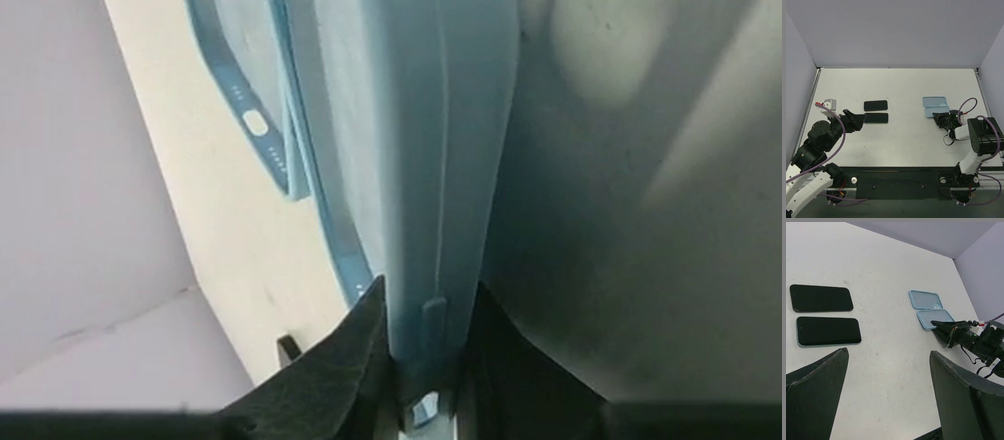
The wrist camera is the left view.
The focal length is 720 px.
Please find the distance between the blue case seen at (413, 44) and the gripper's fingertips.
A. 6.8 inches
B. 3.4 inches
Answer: B
